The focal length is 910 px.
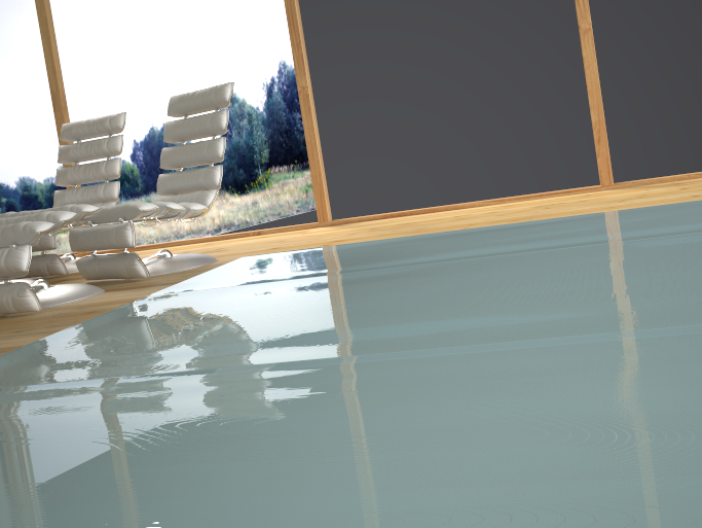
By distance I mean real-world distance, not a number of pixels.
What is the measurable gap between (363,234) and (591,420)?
3.80 meters

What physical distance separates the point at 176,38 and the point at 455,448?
5347 mm

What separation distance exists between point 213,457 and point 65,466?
0.30m

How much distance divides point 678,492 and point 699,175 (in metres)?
4.70

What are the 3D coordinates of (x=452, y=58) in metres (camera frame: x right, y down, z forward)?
(0.66, -1.33, 5.80)

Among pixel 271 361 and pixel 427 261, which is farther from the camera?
pixel 427 261

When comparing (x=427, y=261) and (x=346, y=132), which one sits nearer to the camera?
(x=427, y=261)

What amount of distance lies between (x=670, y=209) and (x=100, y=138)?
4133 mm

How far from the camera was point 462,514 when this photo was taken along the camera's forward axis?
1.23 m

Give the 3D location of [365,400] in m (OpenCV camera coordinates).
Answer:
(0.03, 0.27, 1.84)

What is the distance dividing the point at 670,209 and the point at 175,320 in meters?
2.34

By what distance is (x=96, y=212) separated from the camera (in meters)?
4.34

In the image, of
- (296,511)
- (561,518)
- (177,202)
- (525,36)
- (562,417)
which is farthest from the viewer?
(525,36)

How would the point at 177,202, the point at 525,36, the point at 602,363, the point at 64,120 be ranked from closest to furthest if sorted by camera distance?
the point at 602,363 → the point at 177,202 → the point at 525,36 → the point at 64,120

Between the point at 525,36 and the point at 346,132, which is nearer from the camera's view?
the point at 525,36

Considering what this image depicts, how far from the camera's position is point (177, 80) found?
250 inches

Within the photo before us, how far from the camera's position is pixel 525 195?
582 cm

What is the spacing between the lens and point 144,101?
644 cm

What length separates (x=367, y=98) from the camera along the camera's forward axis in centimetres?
600

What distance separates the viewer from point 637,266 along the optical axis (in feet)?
9.35

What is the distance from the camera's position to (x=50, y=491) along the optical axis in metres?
1.60

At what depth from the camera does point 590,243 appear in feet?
11.5

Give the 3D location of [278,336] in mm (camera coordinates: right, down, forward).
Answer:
(-209, 205, 2642)
